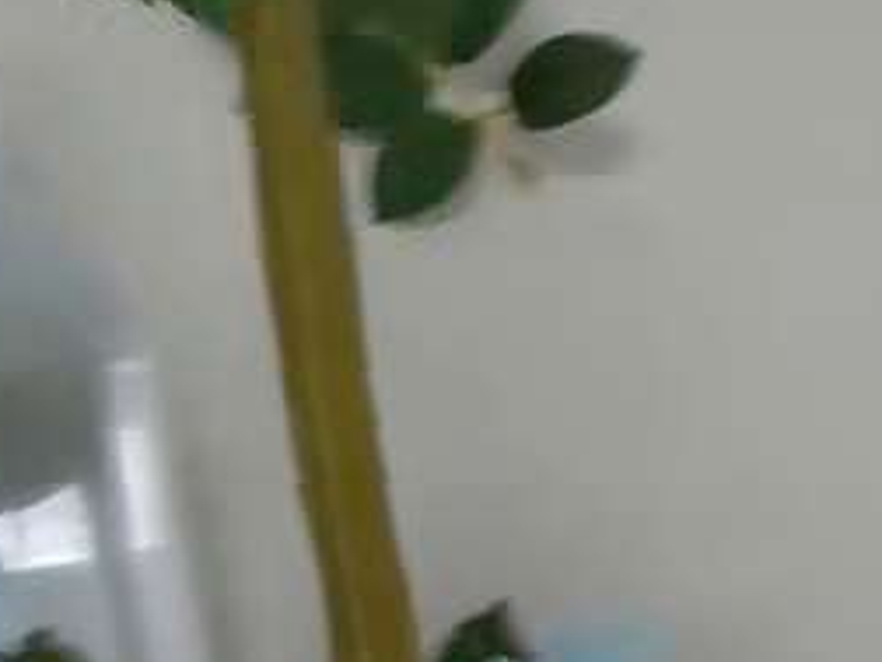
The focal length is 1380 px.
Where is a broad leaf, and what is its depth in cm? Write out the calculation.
Pixel: (575, 75)
Edge pixels: (515, 104), (628, 48)
Size in pixels = sqrt((628 - 515)**2 + (104 - 48)**2) = 126 px
True size ~ 4.0 cm
Distance from the camera = focal length * true size / size in pixels = 1380 * 4.0 / 126 = 43.8 cm
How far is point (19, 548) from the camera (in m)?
0.345
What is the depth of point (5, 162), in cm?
27.4
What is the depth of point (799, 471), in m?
0.435
